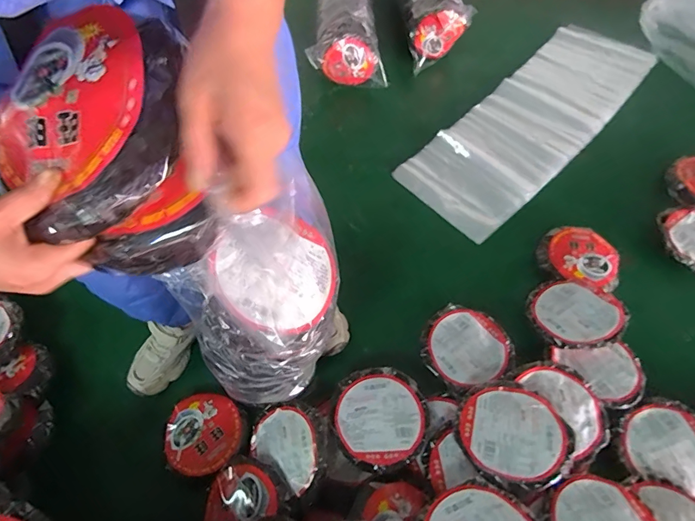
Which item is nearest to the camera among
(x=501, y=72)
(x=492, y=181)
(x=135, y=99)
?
(x=135, y=99)

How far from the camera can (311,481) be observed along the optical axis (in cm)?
68.5

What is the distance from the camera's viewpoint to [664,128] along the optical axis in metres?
1.35

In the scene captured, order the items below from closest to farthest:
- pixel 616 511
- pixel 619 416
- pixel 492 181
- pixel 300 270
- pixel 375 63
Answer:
pixel 300 270 < pixel 616 511 < pixel 619 416 < pixel 492 181 < pixel 375 63

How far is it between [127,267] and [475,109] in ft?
3.86

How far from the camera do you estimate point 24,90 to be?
0.940 ft

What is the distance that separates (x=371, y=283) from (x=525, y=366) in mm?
352

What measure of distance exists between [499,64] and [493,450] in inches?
49.84

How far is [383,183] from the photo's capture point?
1.12 meters

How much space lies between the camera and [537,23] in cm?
146.6

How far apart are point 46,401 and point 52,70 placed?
0.79 metres

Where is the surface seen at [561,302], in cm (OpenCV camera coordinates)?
(43.7, 8.5, 88.2)

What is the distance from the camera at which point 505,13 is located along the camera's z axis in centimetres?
154.5

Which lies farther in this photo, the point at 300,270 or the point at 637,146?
the point at 637,146

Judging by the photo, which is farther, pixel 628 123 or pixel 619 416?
pixel 628 123

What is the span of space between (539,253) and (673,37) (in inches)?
35.40

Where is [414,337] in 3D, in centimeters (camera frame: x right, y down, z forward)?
(14.2, 16.6, 90.6)

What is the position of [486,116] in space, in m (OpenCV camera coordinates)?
(0.400, -0.416, 1.235)

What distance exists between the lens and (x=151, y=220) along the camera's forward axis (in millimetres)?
286

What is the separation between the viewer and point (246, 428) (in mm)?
781

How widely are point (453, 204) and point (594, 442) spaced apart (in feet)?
1.95

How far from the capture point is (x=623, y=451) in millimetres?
766

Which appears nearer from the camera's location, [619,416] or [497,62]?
[619,416]
